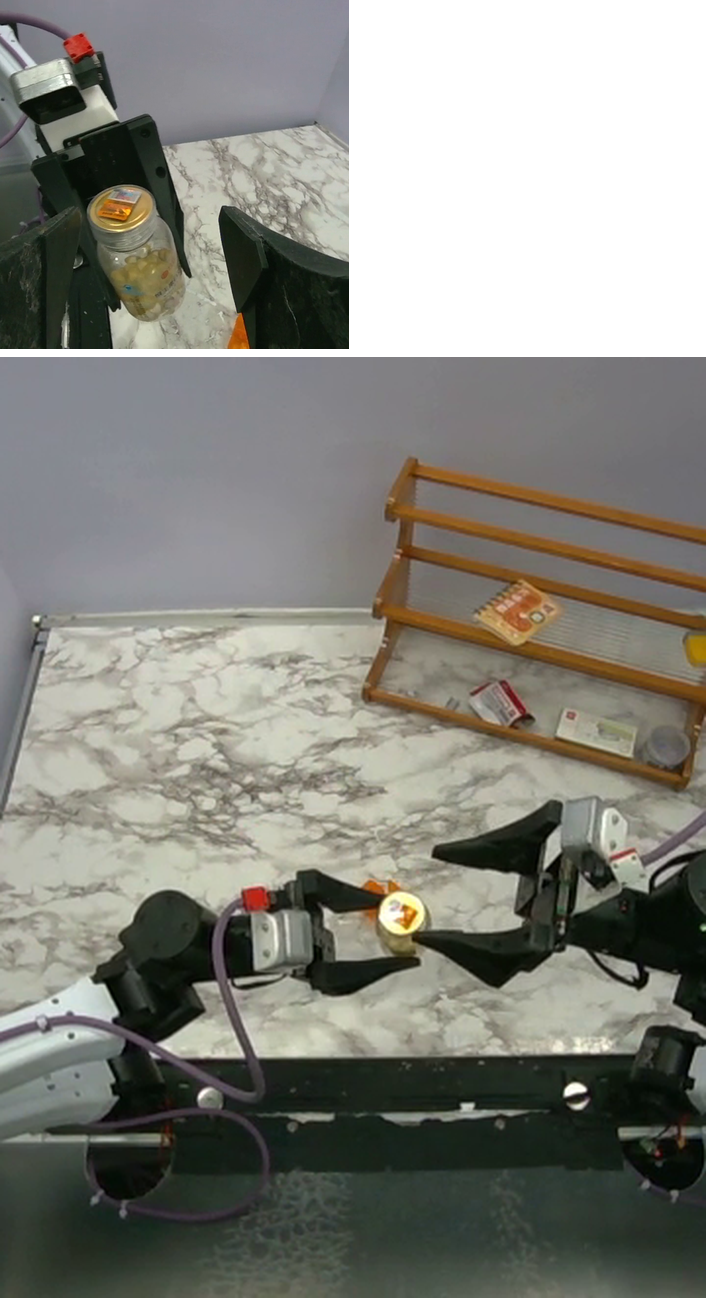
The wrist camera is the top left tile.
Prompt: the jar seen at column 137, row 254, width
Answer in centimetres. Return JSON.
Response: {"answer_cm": 4.9}

